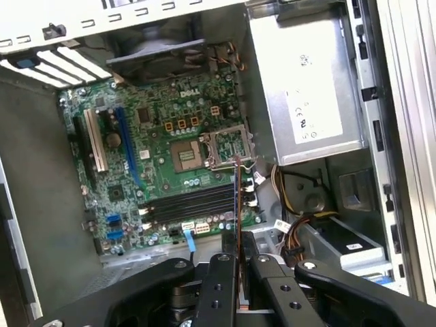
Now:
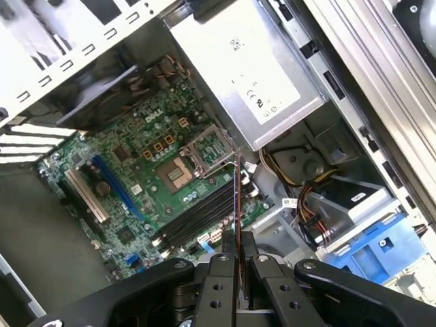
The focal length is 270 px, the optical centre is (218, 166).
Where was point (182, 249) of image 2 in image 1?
[164, 228]
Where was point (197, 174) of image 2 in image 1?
[206, 164]
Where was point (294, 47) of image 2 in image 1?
[356, 86]
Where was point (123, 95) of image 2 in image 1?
[175, 62]
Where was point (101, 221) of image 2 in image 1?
[99, 170]
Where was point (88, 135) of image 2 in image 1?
[120, 85]
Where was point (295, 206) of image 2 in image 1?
[285, 231]
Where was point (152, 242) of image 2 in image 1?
[139, 210]
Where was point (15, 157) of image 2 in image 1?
[43, 75]
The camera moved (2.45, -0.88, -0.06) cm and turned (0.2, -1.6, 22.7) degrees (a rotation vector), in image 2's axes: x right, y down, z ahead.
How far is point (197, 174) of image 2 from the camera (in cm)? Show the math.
Match in image 1: (206, 164)
Lens distortion: small
With the camera's turn undone = (206, 164) rotated by (-0.2, 1.6, -22.7) degrees = (214, 168)
Shift in x = 214 - 197 = 17 px
Pixels from centre = 214 - 218 = -4 px
Depth = (focal length * move right - pixels from centre * move ahead) / shift = (270 * 2.45 - (-4) * (-0.06)) / 17 = (661.5 - 0.24) / 17 = 661.26 / 17 = 38.9 cm
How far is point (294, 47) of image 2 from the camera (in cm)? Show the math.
Match in image 1: (356, 86)
Lens distortion: small
With the camera's turn undone = (356, 86) rotated by (-0.2, 1.6, -22.7) degrees = (323, 37)
Shift in x = 323 - 294 = 29 px
Pixels from centre = 323 - 218 = 105 px
Depth = (focal length * move right - pixels from centre * move ahead) / shift = (270 * 2.45 - 105 * (-0.06)) / 29 = (661.5 - (-6.3)) / 29 = 667.8 / 29 = 23.0 cm
